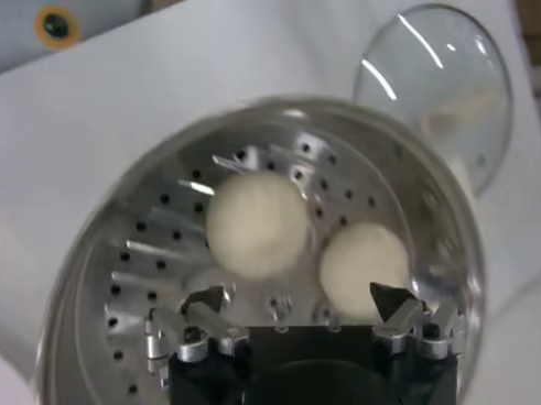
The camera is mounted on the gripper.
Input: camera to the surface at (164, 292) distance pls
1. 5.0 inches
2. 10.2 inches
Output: 2
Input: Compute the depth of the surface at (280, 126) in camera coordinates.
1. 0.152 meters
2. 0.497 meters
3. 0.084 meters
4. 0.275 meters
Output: 4
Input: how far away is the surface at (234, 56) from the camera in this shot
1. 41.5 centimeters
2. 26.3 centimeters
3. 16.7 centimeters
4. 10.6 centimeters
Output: 1
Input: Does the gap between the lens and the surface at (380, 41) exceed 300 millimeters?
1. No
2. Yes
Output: 2
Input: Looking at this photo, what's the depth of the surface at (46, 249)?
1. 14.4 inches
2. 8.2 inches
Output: 1
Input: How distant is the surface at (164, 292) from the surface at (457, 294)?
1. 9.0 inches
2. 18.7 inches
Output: 1
